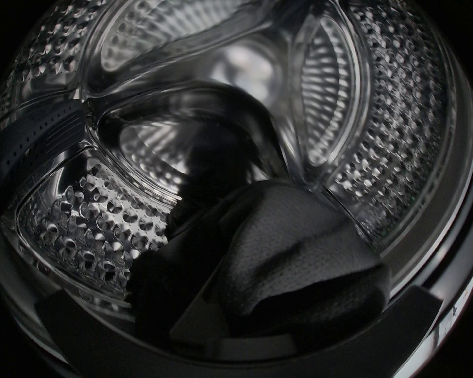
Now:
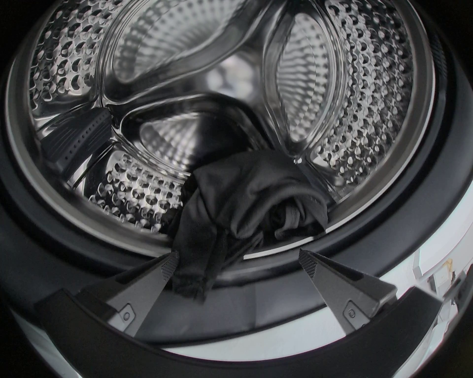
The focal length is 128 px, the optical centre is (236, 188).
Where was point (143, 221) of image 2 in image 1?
[106, 264]
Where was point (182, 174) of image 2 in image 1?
[171, 197]
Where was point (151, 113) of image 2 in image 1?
[137, 112]
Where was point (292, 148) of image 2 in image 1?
[308, 171]
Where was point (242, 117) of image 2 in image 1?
[254, 126]
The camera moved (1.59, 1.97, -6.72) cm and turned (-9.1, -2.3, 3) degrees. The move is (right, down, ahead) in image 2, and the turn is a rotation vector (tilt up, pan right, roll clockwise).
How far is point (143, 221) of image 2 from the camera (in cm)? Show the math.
Same point in image 1: (106, 264)
Lens distortion: too large to triangulate
Estimated depth ≈ 17.1 cm
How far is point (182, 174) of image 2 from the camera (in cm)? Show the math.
Same point in image 1: (171, 197)
Lens distortion: small
Corrected for the turn = (171, 197) rotated by (9.1, 2.3, -3) degrees = (177, 180)
Disparity in y = 180 − 174 = 6 px, too small to triangulate
Estimated depth ≈ 29.8 cm
